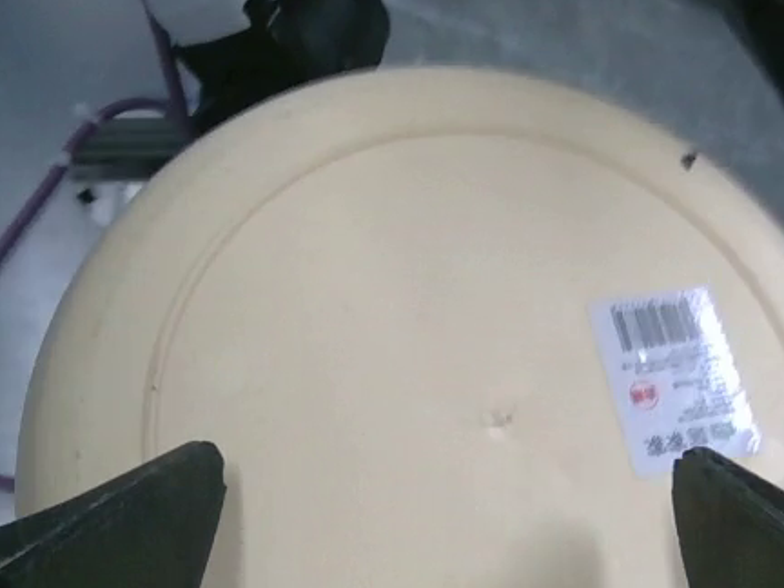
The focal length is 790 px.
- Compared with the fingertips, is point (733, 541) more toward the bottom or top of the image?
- Bottom
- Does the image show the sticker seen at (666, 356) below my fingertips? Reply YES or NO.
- NO
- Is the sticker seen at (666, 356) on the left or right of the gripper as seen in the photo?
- Right
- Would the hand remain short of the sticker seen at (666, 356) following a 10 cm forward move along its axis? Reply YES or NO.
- NO
